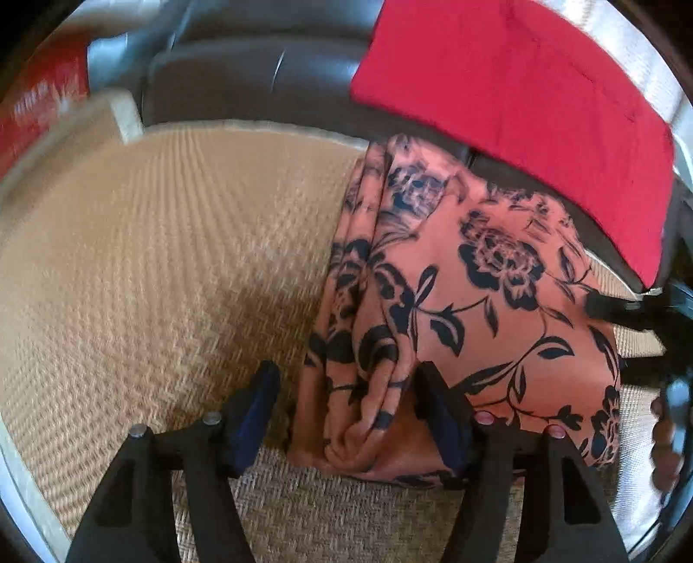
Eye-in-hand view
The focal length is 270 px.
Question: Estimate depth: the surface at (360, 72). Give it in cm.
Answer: Approx. 25.7cm

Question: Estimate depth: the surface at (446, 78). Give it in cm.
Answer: Approx. 25.0cm

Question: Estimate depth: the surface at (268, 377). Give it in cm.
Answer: Approx. 9.7cm

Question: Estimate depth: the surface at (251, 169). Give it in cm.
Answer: Approx. 22.1cm

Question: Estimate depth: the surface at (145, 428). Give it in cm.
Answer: Approx. 6.0cm

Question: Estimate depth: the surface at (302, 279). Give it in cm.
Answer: Approx. 15.5cm

